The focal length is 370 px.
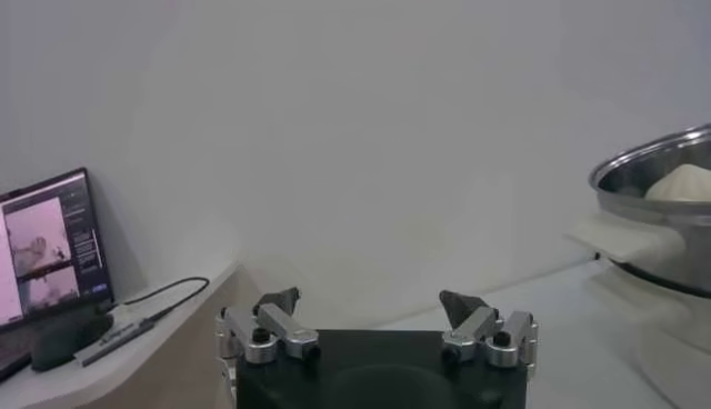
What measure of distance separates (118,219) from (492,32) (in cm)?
73.5

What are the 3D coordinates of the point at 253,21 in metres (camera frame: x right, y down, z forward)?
(-0.170, -0.314, 0.607)

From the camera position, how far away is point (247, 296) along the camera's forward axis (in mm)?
683

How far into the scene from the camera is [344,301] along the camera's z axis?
2.186 feet

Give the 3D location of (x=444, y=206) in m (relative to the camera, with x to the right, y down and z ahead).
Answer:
(0.152, -0.007, 0.625)

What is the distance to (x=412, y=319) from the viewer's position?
0.641m

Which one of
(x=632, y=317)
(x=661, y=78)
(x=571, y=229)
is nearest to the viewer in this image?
(x=632, y=317)

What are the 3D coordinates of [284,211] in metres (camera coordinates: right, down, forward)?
(-0.125, 0.002, 0.650)

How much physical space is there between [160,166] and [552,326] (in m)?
0.687

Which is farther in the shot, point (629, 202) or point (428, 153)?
point (428, 153)

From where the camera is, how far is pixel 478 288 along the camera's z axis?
64.1 centimetres

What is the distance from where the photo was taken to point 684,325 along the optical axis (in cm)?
29.3

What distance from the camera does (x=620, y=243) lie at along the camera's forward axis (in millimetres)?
290

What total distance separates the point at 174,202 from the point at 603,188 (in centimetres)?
65.7

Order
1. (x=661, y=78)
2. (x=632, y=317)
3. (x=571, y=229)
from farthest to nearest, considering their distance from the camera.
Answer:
(x=661, y=78) > (x=571, y=229) > (x=632, y=317)

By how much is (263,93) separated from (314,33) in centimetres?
13.0

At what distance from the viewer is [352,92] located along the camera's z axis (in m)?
0.610

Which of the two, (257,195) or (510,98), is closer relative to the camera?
(510,98)

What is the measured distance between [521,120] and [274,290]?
1.703 ft

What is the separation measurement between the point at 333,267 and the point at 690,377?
477 mm

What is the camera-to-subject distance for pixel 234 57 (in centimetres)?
61.8

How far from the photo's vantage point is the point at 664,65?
1.886ft

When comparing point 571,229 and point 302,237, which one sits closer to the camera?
point 571,229
